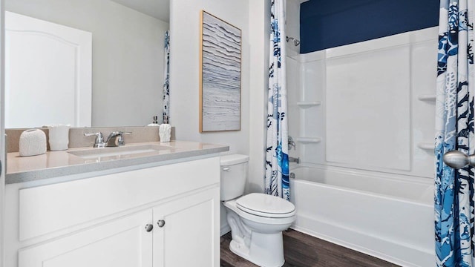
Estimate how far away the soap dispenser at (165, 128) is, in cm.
160.7
